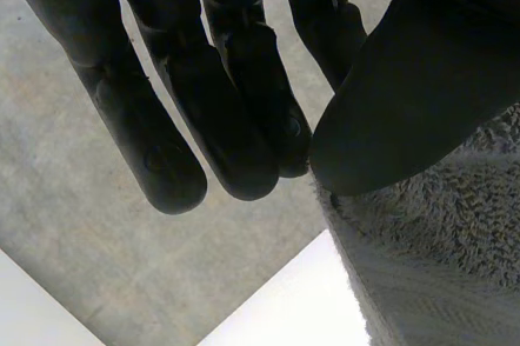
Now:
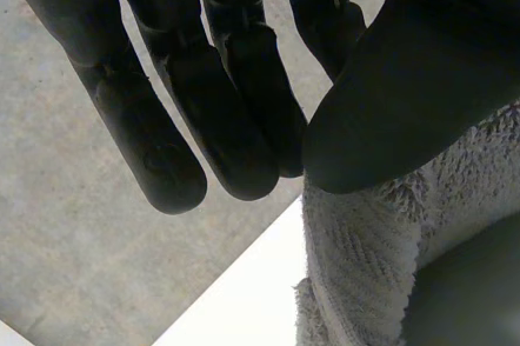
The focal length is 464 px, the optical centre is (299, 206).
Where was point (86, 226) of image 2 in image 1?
[147, 224]
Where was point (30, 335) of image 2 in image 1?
[89, 324]
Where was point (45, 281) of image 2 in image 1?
[106, 274]
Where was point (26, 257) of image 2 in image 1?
[90, 250]
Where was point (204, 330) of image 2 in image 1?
[254, 331]
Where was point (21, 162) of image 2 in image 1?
[92, 162]
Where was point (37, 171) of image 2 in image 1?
[105, 170]
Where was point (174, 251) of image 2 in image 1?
[227, 253]
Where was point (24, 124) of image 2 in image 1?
[97, 126]
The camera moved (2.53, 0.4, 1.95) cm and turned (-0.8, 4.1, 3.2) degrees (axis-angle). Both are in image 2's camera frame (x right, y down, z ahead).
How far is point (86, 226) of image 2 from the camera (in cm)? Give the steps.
Match in image 1: (147, 224)
Lens distortion: small
Without the rotation = (147, 224) rotated by (0.8, -4.1, -3.2) degrees = (111, 228)
Shift in x = 111 - 86 = 25 px
Pixels from centre = 111 - 299 = -188 px
Depth = (focal length * move right - pixels from centre * move ahead) / shift = (464 * 2.53 - (-188) * 1.95) / 25 = (1173.92 - (-366.6)) / 25 = 1540.52 / 25 = 61.6 cm
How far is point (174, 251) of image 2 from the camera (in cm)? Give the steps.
Match in image 1: (227, 253)
Lens distortion: small
Without the rotation = (227, 253) rotated by (0.8, -4.1, -3.2) degrees = (195, 252)
Shift in x = 195 - 174 = 21 px
Pixels from centre = 195 - 299 = -104 px
Depth = (focal length * move right - pixels from centre * move ahead) / shift = (464 * 2.53 - (-104) * 1.95) / 21 = (1173.92 - (-202.8)) / 21 = 1376.72 / 21 = 65.6 cm
